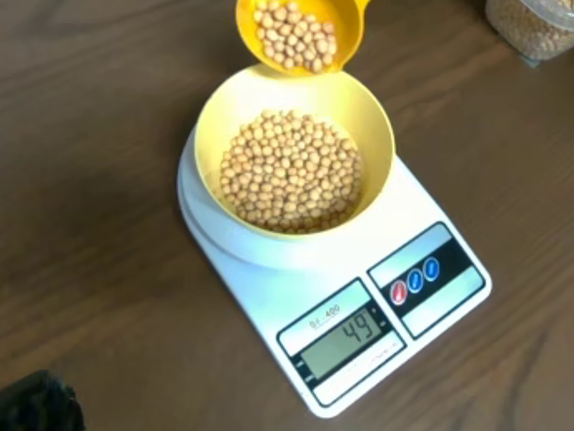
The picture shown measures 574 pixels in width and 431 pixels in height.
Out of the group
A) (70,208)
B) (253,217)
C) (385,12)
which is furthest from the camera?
(385,12)

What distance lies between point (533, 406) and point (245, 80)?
28.5 cm

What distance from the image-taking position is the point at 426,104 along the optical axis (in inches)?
17.17

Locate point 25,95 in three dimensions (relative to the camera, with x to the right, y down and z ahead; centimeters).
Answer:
(-19.7, -9.1, 42.8)

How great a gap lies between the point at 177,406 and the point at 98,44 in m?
0.289

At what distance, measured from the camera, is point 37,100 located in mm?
426

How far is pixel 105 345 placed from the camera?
35.7 centimetres

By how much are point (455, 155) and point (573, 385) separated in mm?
187

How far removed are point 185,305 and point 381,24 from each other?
0.950 feet

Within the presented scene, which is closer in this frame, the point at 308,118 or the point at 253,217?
the point at 253,217

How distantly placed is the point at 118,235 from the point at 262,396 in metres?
0.148

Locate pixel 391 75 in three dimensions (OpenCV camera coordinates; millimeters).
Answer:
(88, -117, 446)

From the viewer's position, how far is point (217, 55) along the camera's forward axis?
0.447 meters

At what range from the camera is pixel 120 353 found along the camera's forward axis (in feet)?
1.166

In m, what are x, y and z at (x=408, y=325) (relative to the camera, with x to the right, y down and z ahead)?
(0.080, 0.072, 0.350)

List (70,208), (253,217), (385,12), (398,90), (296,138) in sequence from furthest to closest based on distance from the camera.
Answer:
(385,12), (398,90), (70,208), (296,138), (253,217)

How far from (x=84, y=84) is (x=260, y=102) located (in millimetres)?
160

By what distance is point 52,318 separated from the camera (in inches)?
14.31

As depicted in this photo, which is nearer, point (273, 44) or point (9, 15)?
point (273, 44)

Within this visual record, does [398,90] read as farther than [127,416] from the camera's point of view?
Yes

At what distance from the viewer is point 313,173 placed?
356mm

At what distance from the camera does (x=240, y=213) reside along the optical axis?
0.341m

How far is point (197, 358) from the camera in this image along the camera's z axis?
0.355 meters
